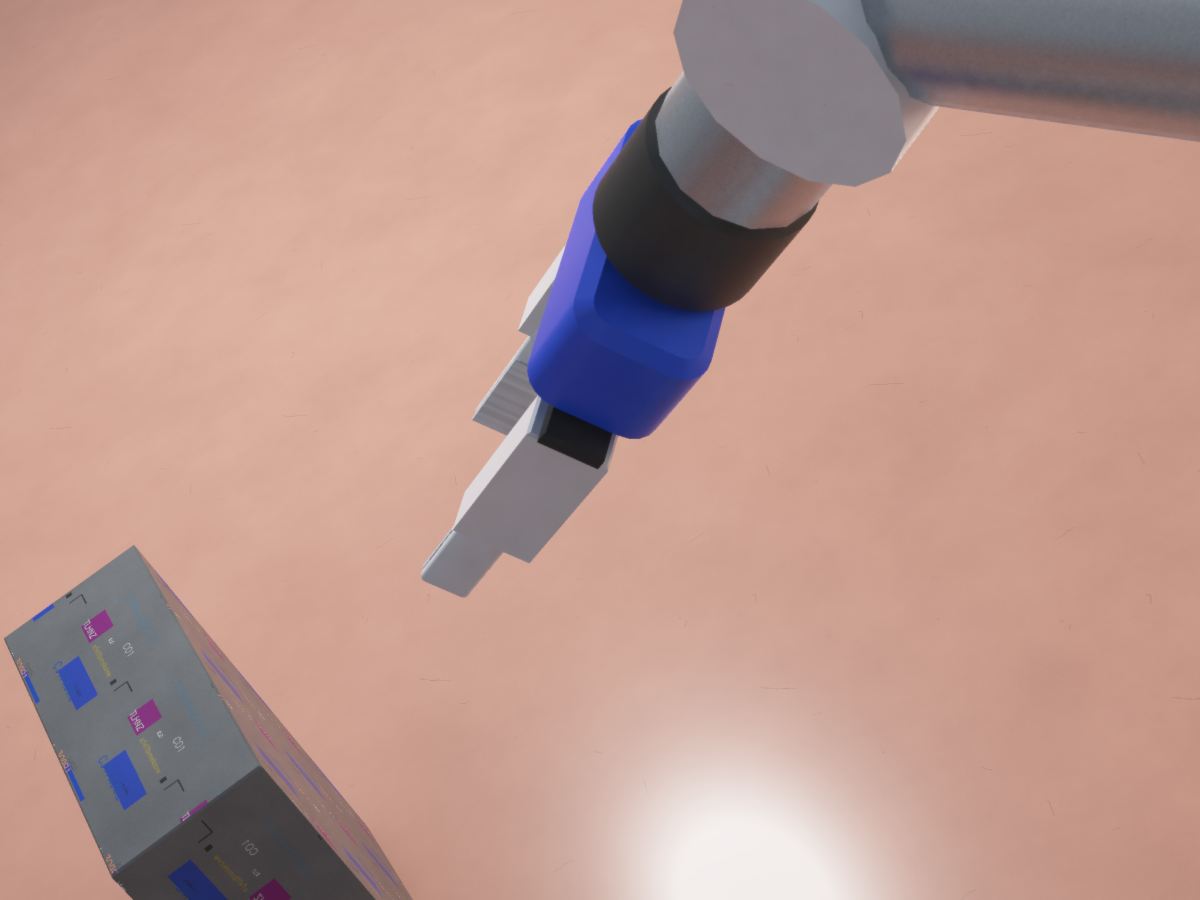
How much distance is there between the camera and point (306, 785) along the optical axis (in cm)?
88.8

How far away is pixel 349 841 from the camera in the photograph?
2.938 feet

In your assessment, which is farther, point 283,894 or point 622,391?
point 283,894

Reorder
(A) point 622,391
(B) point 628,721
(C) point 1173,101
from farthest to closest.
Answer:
(B) point 628,721 → (A) point 622,391 → (C) point 1173,101

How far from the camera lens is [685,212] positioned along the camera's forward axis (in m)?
0.60

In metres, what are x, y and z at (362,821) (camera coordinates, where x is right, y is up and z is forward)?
(-0.108, -0.169, 1.023)

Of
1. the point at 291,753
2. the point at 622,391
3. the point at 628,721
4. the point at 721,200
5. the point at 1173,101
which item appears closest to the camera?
the point at 1173,101

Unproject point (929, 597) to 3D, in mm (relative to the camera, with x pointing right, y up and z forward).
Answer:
(144, -64, 984)

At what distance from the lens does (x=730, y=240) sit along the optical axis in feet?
1.99

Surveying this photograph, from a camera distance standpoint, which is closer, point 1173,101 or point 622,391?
point 1173,101

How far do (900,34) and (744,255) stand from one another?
115 mm

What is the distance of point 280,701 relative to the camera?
44.00 inches

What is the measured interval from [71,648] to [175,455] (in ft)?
1.45

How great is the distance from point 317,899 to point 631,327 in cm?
29.7

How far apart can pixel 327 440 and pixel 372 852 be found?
0.35 metres

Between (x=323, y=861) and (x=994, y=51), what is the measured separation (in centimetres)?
44.5

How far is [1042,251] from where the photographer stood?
3.647ft

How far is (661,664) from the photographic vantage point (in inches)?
40.33

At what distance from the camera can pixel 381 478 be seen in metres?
1.21

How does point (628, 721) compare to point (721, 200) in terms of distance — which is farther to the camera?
point (628, 721)

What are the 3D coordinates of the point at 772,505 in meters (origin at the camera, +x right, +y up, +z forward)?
(0.082, -0.026, 1.066)

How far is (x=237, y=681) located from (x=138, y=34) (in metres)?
0.93

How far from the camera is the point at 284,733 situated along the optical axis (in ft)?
3.14
